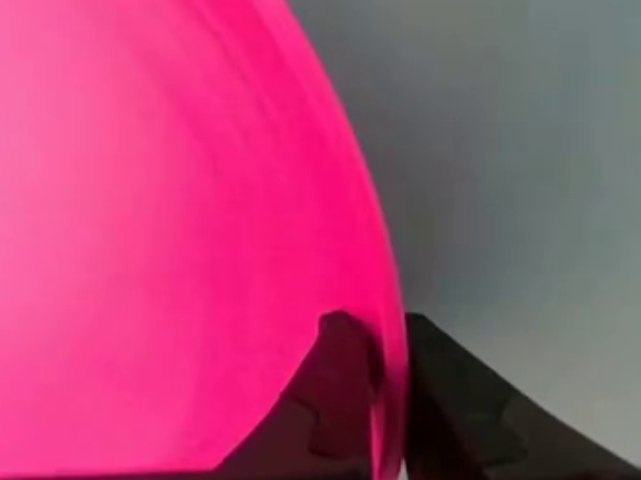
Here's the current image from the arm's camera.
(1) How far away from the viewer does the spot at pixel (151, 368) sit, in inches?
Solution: 5.5 inches.
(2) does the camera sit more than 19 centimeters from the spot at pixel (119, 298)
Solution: No.
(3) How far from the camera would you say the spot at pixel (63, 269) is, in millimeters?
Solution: 137 millimeters.
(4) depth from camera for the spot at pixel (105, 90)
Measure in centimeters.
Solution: 11.8 centimeters.
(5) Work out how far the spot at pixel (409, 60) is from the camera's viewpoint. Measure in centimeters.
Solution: 9.9 centimeters.
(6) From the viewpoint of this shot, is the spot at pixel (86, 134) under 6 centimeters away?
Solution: No.
